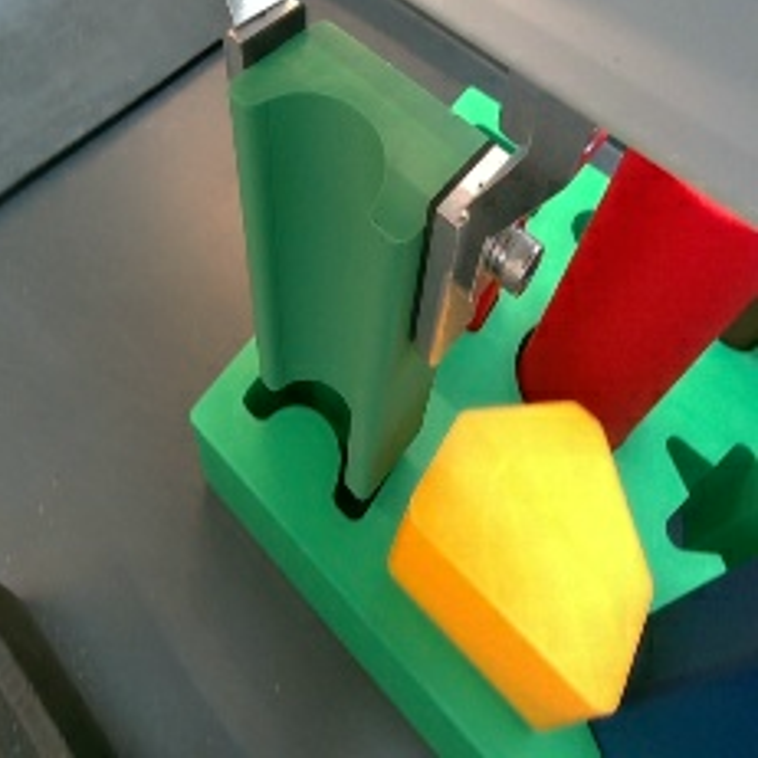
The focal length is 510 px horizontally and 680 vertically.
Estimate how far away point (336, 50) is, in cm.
13.9
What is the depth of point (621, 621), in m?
0.134
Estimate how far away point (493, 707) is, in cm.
16.9
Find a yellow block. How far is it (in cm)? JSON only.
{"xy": [516, 539], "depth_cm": 14.2}
